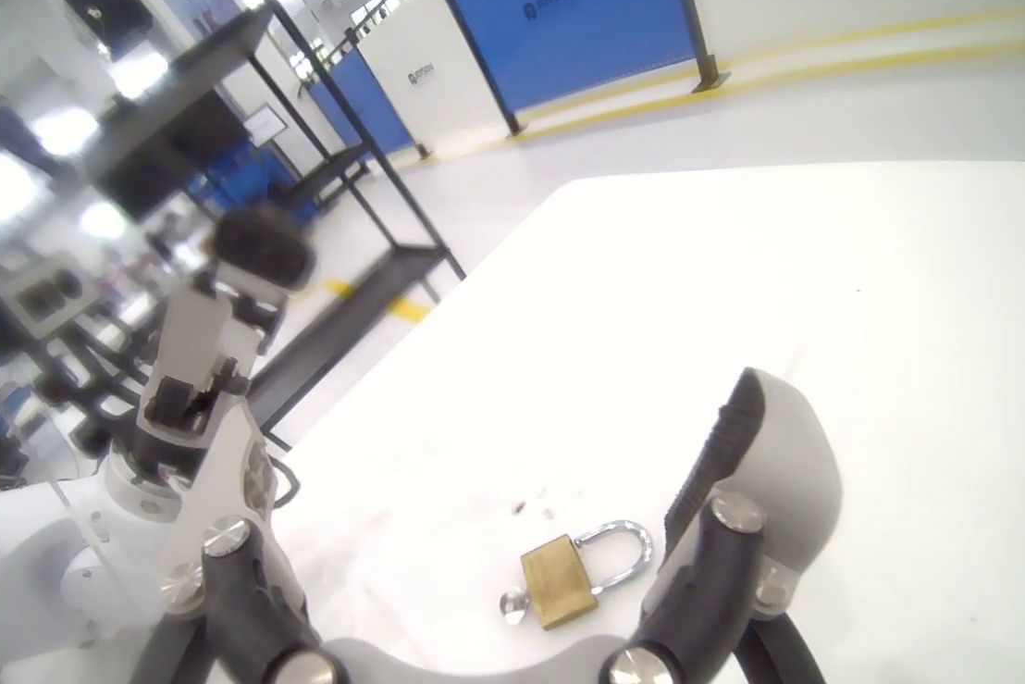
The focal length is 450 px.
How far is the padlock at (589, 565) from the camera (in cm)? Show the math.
Physical size ≈ 10.0 cm
Edge pixels: (501, 610), (649, 536)
Size in the image = √((649 - 501)² + (610 - 536)²) = 165 px
Depth = focal length × physical size / size in the image = 450 × 10.0 / 165 = 27.3 cm
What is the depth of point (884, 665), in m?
0.168
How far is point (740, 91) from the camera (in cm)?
184.9
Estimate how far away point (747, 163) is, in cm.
151.8
